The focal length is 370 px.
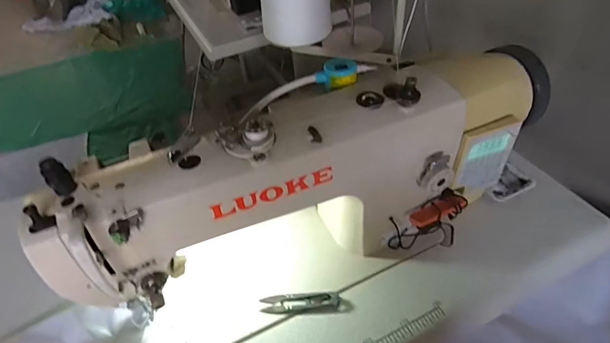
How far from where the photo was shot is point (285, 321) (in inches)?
18.16

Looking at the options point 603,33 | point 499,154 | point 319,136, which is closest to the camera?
point 319,136

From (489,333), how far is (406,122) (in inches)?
17.62

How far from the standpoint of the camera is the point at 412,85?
14.97 inches

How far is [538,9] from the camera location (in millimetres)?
805

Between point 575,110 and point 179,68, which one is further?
point 179,68

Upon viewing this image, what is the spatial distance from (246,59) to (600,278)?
1.988 metres

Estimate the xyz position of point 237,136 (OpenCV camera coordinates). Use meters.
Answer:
(-0.067, -0.034, 0.367)

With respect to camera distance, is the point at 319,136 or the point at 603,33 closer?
the point at 319,136

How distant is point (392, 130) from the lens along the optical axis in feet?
1.282

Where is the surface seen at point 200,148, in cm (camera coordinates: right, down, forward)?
(-10.4, -2.3, 36.7)

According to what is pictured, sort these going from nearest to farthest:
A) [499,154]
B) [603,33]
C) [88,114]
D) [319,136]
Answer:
[319,136], [499,154], [603,33], [88,114]

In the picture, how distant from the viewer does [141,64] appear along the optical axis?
2.597 m

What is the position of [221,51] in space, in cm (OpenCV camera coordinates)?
(-23.5, -33.6, 104.5)

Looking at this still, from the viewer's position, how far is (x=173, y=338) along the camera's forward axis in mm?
455

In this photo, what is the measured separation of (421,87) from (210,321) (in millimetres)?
386

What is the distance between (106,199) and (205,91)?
2.319m

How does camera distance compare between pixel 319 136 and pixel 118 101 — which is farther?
pixel 118 101

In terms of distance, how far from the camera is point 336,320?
463 mm

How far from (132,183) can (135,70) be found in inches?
99.79

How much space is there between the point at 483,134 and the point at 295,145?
23.8cm

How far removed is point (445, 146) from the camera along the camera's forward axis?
1.435ft

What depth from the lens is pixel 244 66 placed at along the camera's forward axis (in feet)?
7.350
